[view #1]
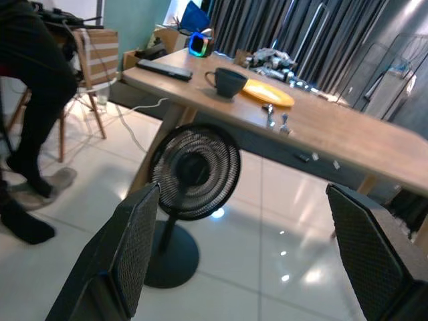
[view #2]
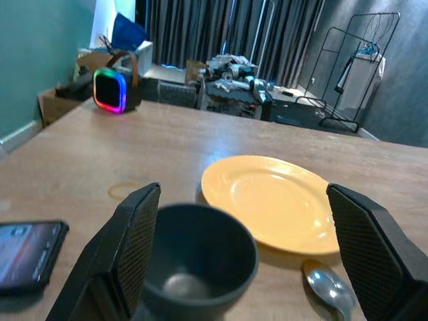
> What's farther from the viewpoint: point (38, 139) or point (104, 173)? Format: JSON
{"estimate": "point (38, 139)"}
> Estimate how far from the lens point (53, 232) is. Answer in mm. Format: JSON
{"estimate_mm": 216}
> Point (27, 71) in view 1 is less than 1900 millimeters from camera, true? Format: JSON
{"estimate": true}
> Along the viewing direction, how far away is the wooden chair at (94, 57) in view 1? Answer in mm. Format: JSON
{"estimate_mm": 1069}
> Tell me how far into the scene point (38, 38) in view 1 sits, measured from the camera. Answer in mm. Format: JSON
{"estimate_mm": 837}
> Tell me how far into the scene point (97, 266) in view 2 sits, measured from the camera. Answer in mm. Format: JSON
{"estimate_mm": 65}
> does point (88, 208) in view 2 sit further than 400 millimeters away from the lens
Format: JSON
{"estimate": false}
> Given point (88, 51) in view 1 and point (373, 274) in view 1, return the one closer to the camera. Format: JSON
{"estimate": "point (373, 274) in view 1"}
